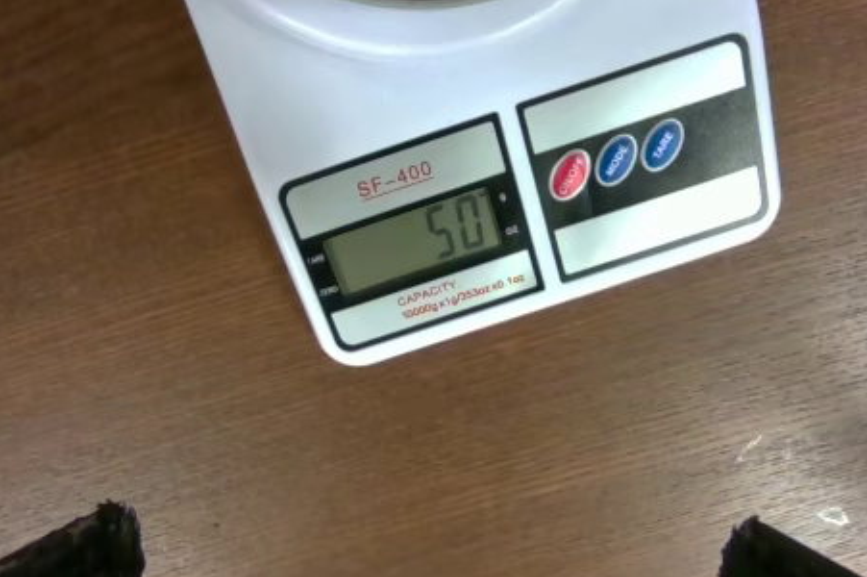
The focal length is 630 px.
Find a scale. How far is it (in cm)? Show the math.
Location: (508, 137)
Edges: (252, 174), (777, 174)
Apparent size = 777 - 252 = 525 px
Physical size ≈ 15.8 cm
Distance from the camera = focal length · physical size / apparent size = 630 · 15.8 / 525 = 19.0 cm
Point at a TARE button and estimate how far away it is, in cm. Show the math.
Location: (568, 177)
Edges: (551, 194), (589, 156)
Apparent size = √((589 - 551)² + (194 - 156)²) = 54 px
Physical size ≈ 1.6 cm
Distance from the camera = focal length · physical size / apparent size = 630 · 1.6 / 54 = 18.7 cm
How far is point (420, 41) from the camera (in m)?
0.17
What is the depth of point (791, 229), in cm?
21.1
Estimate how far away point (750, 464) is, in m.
0.23
